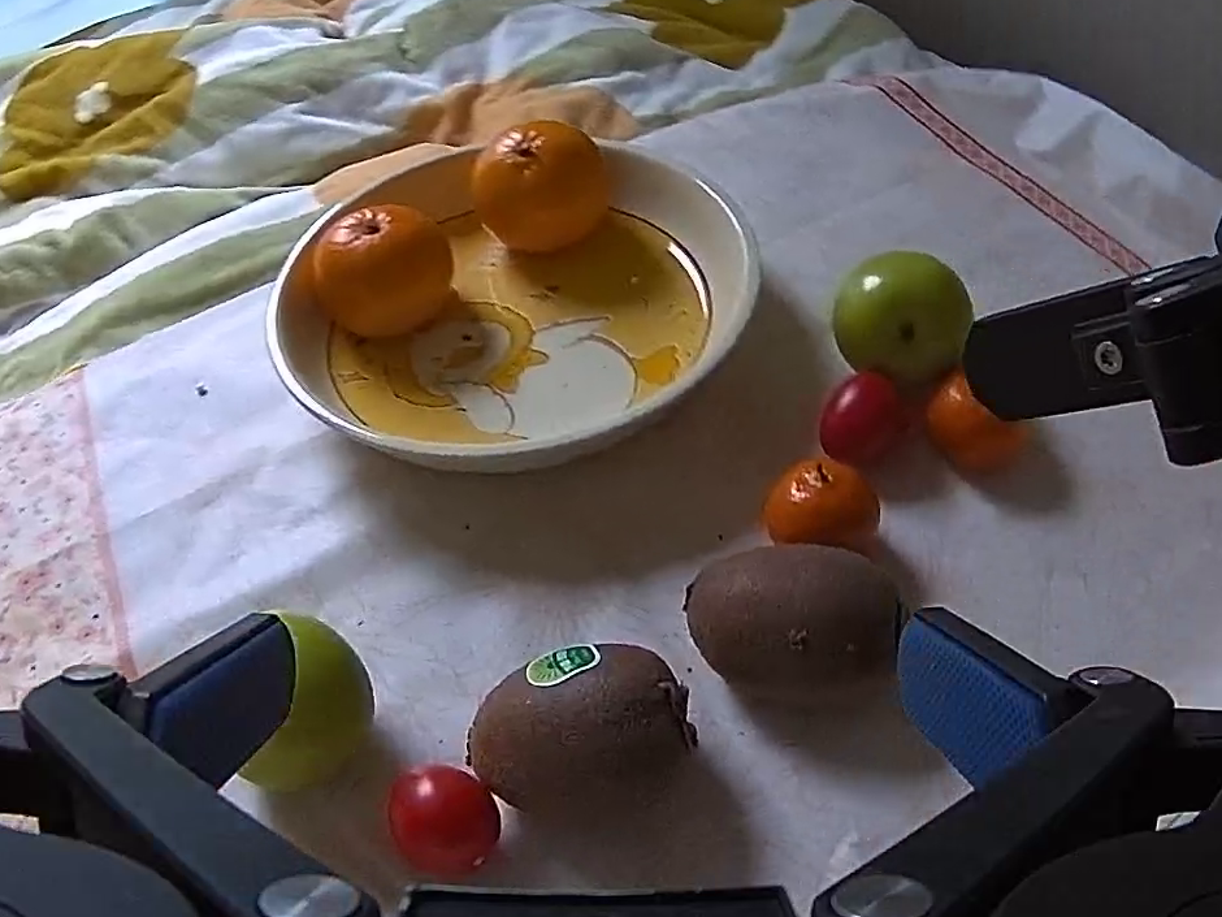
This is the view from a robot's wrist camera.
Prompt: Work out how far the green fruit located at <904, 306> is from the cream plate located at <557, 353>. [mm]
Response: 138

Prompt: between the green sticker and the cream plate which is further from camera
Response: cream plate

Prompt: To grasp the orange fruit located at <542, 177>, what opening width is needed in mm?
Response: 59

Prompt: Along the viewing direction, how far away is the green fruit located at <904, 306> in mm?
Response: 341

